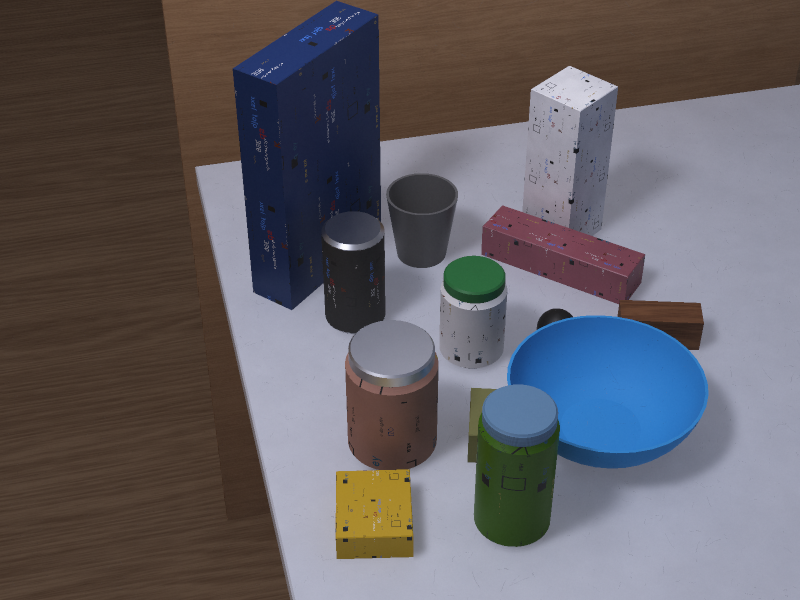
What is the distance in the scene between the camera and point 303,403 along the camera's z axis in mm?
1381

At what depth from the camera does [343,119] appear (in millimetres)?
1435

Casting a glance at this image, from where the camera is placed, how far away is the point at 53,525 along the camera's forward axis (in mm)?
2280

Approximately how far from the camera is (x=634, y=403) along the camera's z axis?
137.1 cm

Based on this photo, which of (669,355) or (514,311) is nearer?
(669,355)

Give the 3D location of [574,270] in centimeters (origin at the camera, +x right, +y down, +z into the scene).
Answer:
(19.5, -3.3, 150.6)

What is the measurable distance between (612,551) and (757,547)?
13.3 cm

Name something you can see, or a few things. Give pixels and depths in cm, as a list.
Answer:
- box (308, 144): 139.6 cm

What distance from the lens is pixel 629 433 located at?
134.2cm

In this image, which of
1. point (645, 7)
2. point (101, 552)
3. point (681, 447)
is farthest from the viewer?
point (101, 552)

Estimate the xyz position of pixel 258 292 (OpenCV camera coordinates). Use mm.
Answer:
(-158, -8, 1510)

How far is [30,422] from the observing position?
246.8 centimetres

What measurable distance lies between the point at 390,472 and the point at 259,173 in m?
0.348

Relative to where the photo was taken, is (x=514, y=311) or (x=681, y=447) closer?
(x=681, y=447)

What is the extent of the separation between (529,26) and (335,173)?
0.487 meters

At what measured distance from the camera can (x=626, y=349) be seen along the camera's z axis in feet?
4.549

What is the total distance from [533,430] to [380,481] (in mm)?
182

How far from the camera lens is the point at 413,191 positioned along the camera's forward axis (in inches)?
61.29
